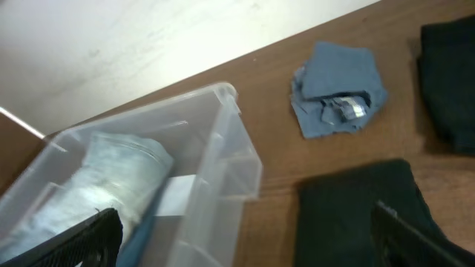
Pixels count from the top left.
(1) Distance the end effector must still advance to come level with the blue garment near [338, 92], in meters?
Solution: approx. 0.242 m
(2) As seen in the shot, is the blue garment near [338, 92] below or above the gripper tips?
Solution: above
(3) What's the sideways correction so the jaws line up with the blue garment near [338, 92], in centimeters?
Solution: 13.6 cm right
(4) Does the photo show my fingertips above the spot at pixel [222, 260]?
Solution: yes
